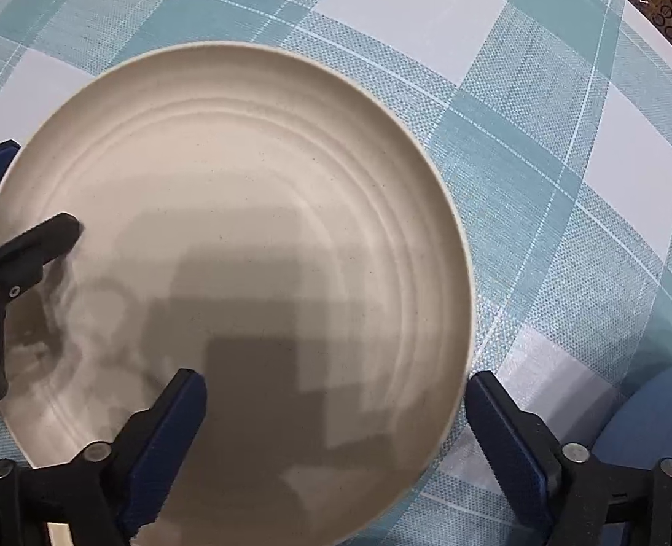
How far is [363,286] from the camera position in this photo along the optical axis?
0.434 feet

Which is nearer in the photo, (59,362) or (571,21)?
(59,362)

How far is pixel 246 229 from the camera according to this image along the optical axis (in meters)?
0.131

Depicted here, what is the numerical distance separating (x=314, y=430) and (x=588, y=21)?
0.847ft

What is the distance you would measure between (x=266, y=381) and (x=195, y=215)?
0.212ft

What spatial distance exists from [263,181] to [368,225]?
41 millimetres

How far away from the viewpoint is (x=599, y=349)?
0.140 meters

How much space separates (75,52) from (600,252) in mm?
267

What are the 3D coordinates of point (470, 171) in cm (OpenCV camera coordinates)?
(5.3, -4.0, 13.8)

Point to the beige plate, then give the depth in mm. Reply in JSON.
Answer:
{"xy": [244, 282], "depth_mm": 130}

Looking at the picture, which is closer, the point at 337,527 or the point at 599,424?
the point at 337,527

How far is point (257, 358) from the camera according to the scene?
12.9 centimetres

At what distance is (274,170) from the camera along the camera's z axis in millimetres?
132

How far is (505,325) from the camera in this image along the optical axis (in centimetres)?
13.7

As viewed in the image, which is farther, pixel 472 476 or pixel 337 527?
pixel 472 476

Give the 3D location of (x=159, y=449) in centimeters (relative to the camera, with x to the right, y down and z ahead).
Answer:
(-3.8, 3.8, 6.8)

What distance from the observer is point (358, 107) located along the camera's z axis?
12.4cm

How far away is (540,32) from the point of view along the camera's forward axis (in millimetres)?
143
